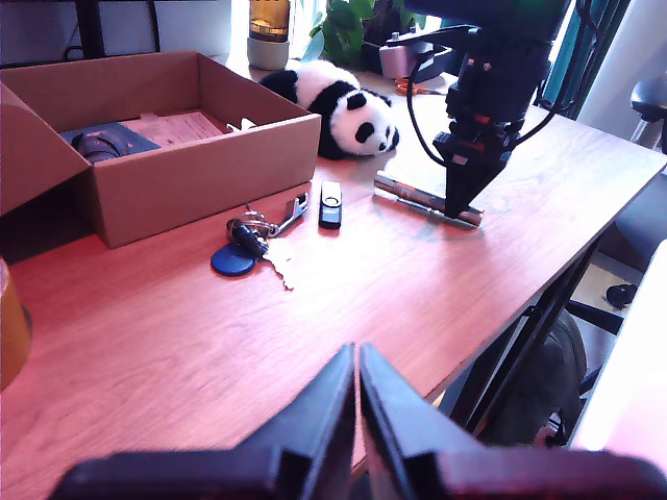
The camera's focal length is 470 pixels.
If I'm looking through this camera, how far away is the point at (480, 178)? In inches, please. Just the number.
16
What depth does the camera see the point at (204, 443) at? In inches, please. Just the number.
9
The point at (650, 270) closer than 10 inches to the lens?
No
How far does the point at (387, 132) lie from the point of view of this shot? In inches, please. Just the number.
21
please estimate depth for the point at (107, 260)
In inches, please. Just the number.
13
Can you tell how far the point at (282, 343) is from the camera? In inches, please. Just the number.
12
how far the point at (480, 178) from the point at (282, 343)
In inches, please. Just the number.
9
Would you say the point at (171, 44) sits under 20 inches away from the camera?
No
